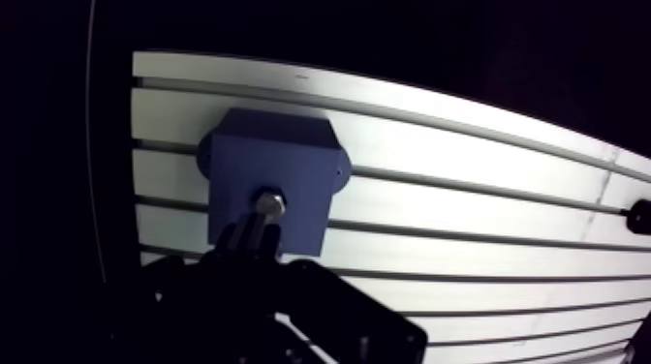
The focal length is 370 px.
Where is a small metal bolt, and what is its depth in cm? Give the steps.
Position in the image: (274, 199)
Edge pixels: (262, 196), (280, 216)
Apparent size = sqrt((280 - 262)^2 + (216 - 196)^2) = 27 px
True size ≈ 1.6 cm
Distance = focal length * true size / apparent size = 370 * 1.6 / 27 = 21.9 cm
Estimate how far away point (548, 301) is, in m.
0.390
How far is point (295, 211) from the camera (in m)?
0.226
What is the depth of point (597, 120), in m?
0.294
